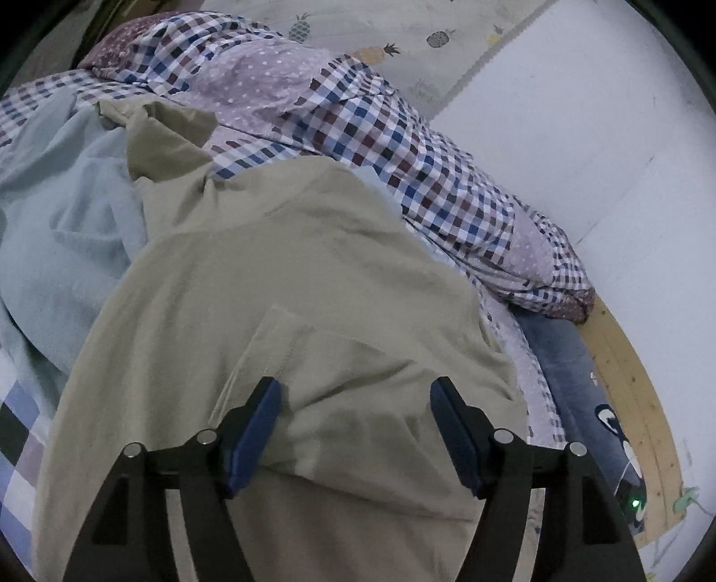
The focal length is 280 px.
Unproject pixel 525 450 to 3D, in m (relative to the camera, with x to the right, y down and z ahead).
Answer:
(0.050, 0.041, 0.061)

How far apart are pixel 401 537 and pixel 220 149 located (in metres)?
0.466

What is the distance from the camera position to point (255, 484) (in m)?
0.098

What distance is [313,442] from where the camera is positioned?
0.116 meters

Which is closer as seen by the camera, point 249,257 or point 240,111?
point 249,257

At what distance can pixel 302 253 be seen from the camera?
0.176 metres

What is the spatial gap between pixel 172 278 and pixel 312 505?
5.20 inches

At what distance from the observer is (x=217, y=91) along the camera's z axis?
1.196 feet

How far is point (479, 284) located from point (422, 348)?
25.40 inches

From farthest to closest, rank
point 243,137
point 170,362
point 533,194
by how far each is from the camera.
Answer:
1. point 533,194
2. point 243,137
3. point 170,362

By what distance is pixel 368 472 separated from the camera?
0.123 m

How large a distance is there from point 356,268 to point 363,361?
0.084 m

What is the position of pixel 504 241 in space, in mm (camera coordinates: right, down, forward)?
(421, -190, 670)

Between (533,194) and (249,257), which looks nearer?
(249,257)

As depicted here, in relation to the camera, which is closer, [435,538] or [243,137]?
[435,538]

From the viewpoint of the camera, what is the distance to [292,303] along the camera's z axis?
0.151 m

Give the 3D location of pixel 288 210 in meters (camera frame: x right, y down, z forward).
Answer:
(-0.047, -0.072, 0.188)

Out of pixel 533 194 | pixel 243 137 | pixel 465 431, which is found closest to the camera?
pixel 465 431

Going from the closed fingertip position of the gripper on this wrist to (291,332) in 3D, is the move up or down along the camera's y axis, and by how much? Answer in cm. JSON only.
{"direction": "up", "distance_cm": 2.4}

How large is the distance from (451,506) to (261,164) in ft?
1.520

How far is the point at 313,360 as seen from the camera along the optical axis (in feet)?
0.434

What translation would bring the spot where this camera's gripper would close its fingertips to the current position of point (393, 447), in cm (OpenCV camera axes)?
(2.2, 4.0, 0.6)

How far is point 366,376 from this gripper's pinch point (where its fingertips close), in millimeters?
17

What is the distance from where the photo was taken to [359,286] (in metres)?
0.197

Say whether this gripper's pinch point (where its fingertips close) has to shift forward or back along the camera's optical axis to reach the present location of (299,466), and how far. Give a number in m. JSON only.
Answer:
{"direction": "back", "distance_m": 0.022}

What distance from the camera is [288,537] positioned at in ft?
0.302

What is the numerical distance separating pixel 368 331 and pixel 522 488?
133 mm
